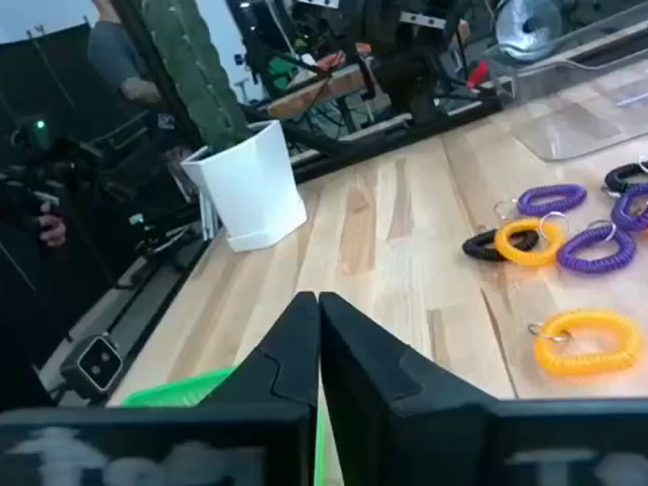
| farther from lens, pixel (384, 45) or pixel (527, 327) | pixel (384, 45) |
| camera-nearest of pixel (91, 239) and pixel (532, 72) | pixel (532, 72) |
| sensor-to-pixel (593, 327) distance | 0.29 m |
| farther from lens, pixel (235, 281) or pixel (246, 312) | pixel (235, 281) |
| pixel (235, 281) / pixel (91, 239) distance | 2.90 m |
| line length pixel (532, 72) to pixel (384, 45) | 0.28 m |
